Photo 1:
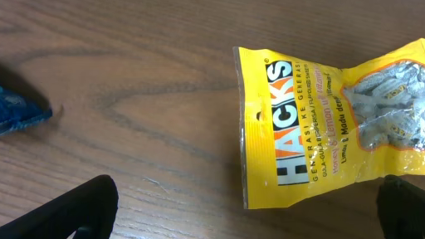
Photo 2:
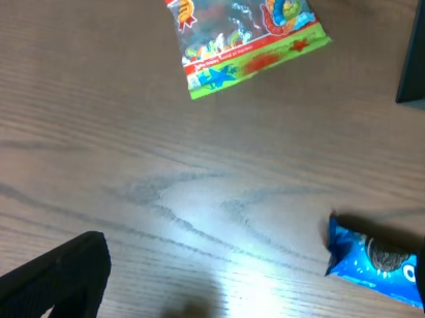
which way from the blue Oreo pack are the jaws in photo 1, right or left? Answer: right
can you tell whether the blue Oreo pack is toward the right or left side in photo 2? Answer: right
